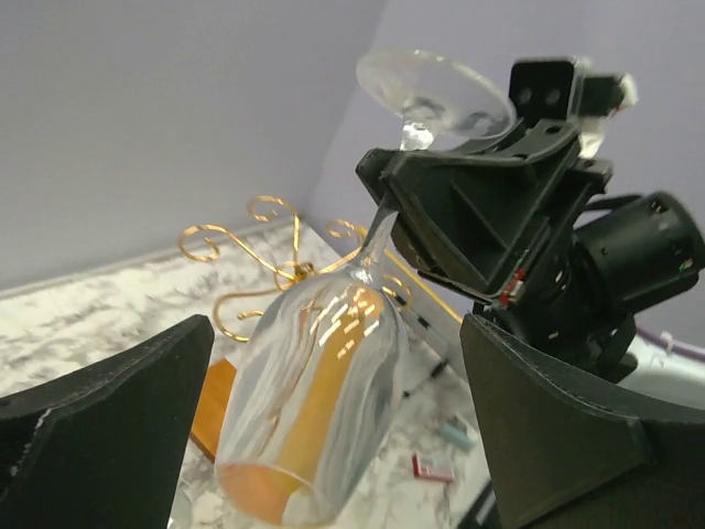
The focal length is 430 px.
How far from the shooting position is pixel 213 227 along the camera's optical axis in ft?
2.973

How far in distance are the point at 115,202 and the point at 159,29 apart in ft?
0.949

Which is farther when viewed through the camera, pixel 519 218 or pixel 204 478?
pixel 204 478

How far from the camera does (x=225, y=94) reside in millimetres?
730

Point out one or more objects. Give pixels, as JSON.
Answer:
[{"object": "wine glass", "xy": [315, 387]}]

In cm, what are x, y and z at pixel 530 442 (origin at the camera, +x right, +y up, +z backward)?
(3.7, -3.6, -9.0)

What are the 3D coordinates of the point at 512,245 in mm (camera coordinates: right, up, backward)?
(75, 12, -207)

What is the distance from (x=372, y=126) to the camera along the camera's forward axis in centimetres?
96.1

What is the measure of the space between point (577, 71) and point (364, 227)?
823 millimetres

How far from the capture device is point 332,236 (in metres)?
1.114

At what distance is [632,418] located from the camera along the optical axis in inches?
2.42

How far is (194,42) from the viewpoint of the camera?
0.629m

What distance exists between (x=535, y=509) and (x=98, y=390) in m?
0.091

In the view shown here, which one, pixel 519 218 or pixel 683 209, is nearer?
pixel 519 218

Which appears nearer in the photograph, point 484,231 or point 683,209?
point 484,231

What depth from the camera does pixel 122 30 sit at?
0.550m

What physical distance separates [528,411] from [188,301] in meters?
0.793

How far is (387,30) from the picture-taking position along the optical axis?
86.1 cm
